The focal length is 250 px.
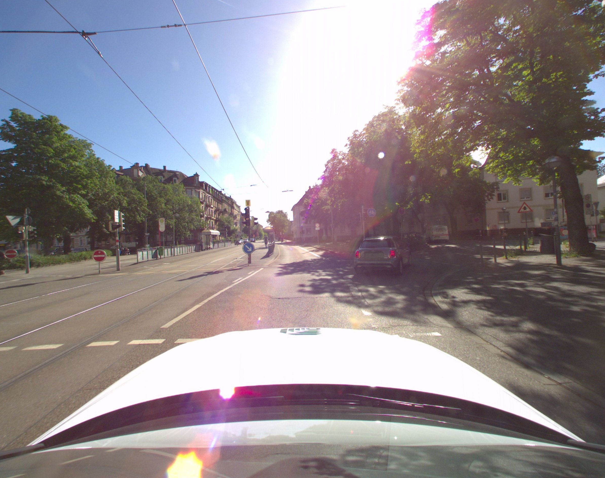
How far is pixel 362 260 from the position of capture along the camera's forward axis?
9.03 meters

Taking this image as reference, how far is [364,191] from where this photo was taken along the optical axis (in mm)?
25112

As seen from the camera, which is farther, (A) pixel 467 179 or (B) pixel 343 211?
(A) pixel 467 179

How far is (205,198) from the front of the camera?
233 feet

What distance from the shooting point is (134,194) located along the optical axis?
3052 centimetres

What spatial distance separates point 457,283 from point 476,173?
31515 millimetres

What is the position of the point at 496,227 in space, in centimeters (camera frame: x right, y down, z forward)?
(2785, -164, 3622)

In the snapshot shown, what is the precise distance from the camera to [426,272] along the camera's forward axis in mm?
9406

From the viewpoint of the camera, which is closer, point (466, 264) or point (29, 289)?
point (29, 289)

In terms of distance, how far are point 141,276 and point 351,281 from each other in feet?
30.2

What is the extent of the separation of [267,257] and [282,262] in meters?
3.91

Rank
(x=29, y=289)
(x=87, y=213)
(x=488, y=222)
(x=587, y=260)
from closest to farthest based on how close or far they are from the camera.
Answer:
(x=29, y=289)
(x=587, y=260)
(x=87, y=213)
(x=488, y=222)

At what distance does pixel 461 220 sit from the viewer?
41629mm

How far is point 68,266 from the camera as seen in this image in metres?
18.9

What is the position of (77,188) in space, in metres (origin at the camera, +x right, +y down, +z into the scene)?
(-20.61, -4.60, 22.02)

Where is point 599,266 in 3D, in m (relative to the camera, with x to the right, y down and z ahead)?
(9.34, 0.84, 8.04)

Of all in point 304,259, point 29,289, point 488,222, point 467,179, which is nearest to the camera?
point 29,289

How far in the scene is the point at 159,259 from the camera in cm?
1936

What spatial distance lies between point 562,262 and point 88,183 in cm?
3303

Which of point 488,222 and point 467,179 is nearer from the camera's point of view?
point 467,179

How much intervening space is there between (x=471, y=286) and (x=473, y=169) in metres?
36.0

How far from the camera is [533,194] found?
34.9m

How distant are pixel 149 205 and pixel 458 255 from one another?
130 ft
